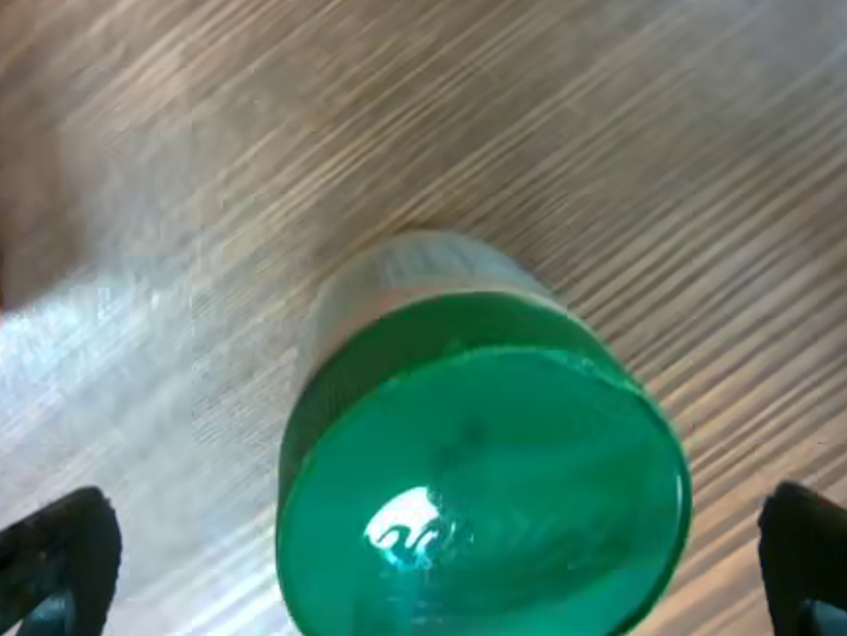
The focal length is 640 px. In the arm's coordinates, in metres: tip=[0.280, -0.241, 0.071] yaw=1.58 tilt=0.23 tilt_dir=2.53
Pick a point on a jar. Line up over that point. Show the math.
Jar: pixel (482, 492)
Where the gripper would land: (436, 521)
Gap right in the picture ≈ 0.006 m
Gap up in the picture ≈ 0.006 m
Picture right, in the arm's axes = (cos(yaw), sin(yaw)) = (cos(1.58), sin(1.58)) = (-0.009, 1.000)
Picture up, in the arm's axes = (-sin(yaw), cos(yaw)) = (-1.000, -0.009)
Move = gap right × picture right + gap up × picture up = 0.006 × (-0.009, 1.000) + 0.006 × (-1.000, -0.009) = (-0.006, 0.006) m
New position = tip + move = (0.280, -0.241) + (-0.006, 0.006) = (0.274, -0.235) m
Distance to move = √((-0.006)² + 0.006²) = 0.008 m
Lined up before moving (within 0.02 m)? 0.008 < 0.02, so yes
